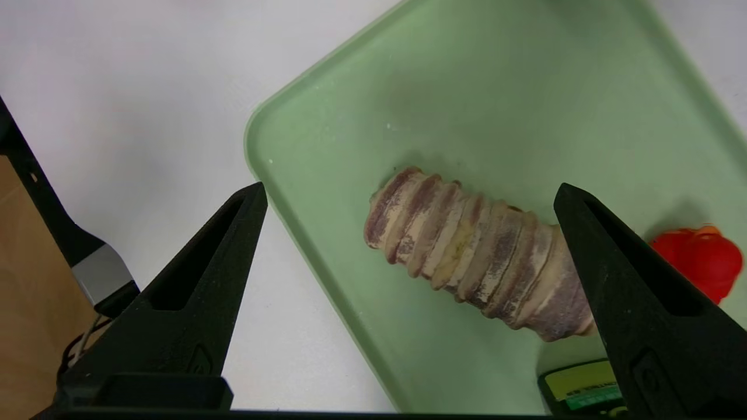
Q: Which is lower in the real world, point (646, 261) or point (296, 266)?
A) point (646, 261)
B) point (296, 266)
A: B)
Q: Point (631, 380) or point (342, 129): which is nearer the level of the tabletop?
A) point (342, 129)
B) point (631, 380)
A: A)
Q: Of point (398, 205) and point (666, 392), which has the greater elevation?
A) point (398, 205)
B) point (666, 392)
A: B)
